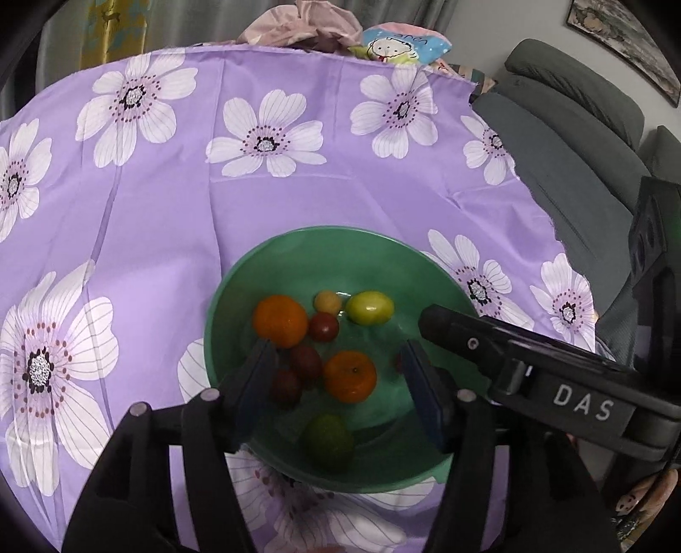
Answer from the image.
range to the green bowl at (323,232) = 21.8 cm
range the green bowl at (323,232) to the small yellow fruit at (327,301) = 6.4 cm
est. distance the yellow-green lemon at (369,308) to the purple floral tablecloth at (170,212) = 26.7 cm
